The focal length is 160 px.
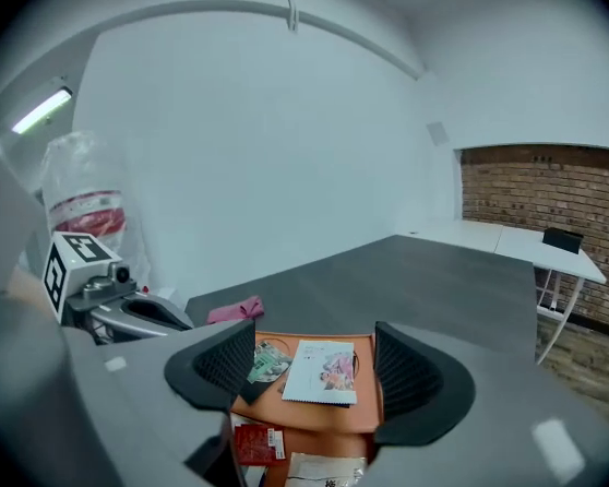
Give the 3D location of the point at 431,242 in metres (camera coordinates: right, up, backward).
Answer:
(0.644, 0.002, -0.708)

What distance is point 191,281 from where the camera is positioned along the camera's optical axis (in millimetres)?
556

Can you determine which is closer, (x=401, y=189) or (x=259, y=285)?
(x=259, y=285)

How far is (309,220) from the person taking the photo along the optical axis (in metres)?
0.706

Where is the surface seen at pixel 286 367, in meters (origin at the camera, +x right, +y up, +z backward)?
(-0.027, -0.171, -0.198)

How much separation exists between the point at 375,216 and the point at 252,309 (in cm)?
76.1

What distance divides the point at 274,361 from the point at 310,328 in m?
0.164

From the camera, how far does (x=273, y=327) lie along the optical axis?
0.382m

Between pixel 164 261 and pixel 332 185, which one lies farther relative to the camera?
pixel 332 185

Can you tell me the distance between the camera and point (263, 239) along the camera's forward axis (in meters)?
0.643

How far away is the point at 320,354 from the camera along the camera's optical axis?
20.3cm

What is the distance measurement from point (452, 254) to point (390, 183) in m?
0.525

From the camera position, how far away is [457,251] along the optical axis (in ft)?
1.828

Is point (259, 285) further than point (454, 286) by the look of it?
Yes

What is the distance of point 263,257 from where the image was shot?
0.655m

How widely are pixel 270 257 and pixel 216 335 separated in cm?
61.0

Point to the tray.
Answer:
(349, 414)

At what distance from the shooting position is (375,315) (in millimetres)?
359
